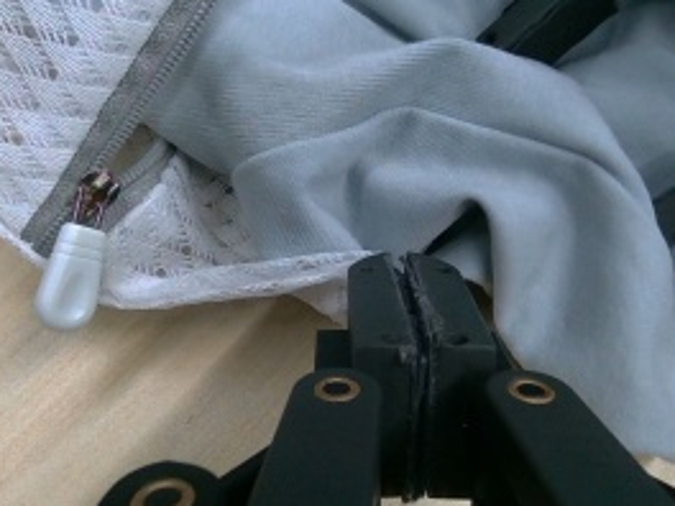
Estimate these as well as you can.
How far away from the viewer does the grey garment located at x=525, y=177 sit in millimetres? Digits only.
96
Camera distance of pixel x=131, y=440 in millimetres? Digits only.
113
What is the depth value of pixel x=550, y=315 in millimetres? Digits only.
99
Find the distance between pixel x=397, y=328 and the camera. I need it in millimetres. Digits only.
78
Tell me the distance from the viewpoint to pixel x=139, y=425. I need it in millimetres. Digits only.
114
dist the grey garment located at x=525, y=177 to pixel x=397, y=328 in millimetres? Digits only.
38
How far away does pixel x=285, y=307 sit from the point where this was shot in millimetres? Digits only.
132
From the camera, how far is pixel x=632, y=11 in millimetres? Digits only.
133
